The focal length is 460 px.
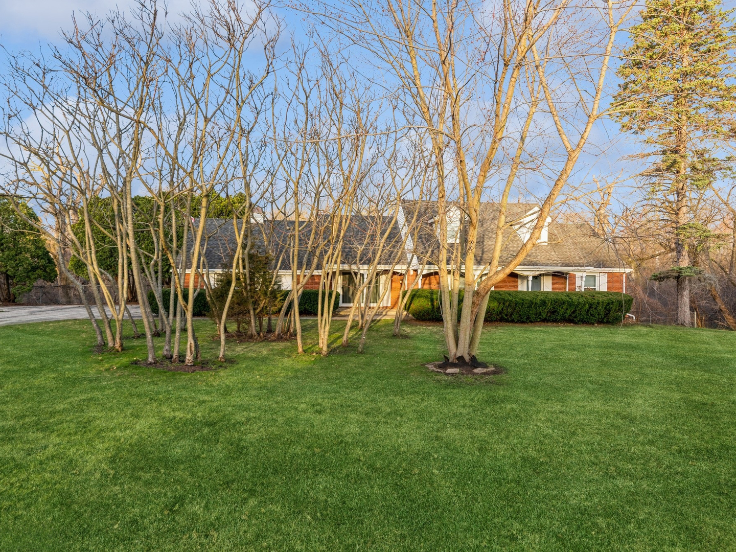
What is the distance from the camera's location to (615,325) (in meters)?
16.0

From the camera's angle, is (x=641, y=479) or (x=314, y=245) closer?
(x=641, y=479)

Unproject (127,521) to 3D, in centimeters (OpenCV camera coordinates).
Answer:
(-163, 166, 309)

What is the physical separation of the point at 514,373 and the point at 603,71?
462cm

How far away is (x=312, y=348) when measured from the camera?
9.93 metres

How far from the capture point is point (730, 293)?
68.6 ft

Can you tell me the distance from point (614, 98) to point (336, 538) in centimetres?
652

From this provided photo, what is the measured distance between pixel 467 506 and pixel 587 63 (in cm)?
558

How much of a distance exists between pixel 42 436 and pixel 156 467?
5.07 ft

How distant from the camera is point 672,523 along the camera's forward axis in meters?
3.17

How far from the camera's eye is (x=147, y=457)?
410cm

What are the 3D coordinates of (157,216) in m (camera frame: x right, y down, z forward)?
(-5.02, -1.41, 10.92)

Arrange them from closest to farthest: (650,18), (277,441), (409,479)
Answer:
(409,479), (277,441), (650,18)

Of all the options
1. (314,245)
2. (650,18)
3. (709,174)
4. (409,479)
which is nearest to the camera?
(409,479)

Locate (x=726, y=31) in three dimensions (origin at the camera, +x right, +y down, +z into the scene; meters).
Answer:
(11.79, -8.03, 15.45)

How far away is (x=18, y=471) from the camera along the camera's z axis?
3.77 m

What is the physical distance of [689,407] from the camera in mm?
5874

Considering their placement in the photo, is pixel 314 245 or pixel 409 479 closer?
pixel 409 479

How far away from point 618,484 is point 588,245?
19.0 metres

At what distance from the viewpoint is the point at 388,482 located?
374 centimetres

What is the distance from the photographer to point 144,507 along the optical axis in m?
3.27

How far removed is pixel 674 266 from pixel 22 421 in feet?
61.9

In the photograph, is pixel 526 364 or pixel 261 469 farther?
pixel 526 364
